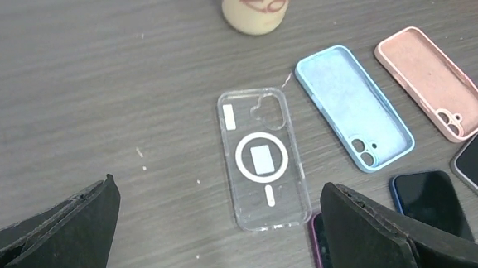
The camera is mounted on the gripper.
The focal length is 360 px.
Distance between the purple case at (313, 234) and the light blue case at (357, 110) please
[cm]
~15.5 centimeters.
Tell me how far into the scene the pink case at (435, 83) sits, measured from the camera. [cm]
~43.6 centimeters.
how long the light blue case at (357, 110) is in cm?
~15.3 centimeters.
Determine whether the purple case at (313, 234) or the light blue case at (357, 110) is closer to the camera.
The purple case.
